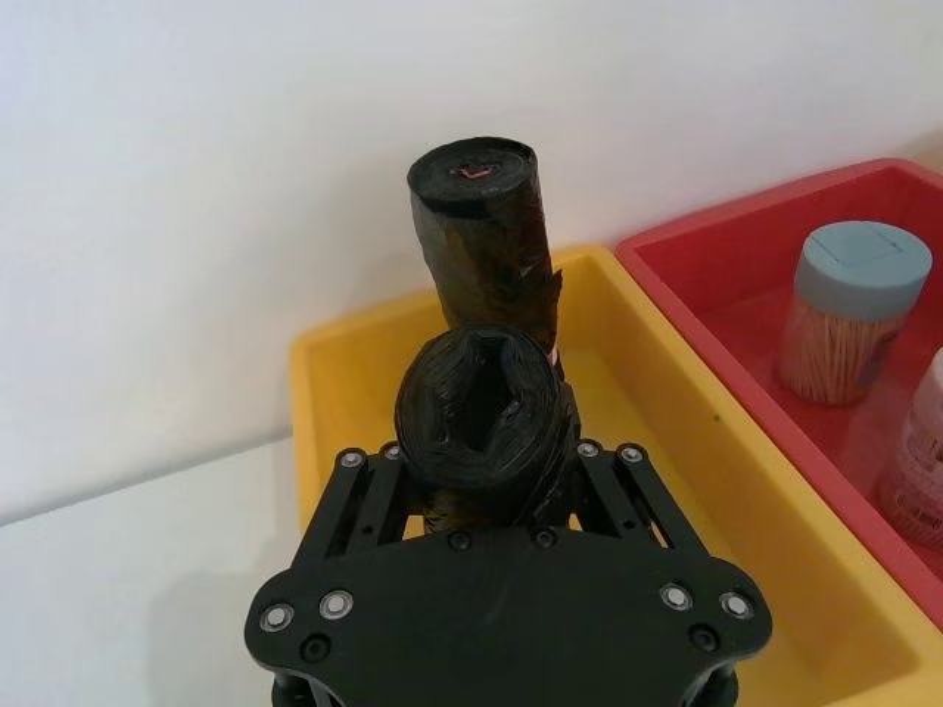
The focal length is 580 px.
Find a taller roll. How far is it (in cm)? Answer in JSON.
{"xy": [476, 187], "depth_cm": 19.5}
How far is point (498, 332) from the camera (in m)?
0.146
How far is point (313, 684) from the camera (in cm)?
8.9
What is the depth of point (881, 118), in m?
0.351
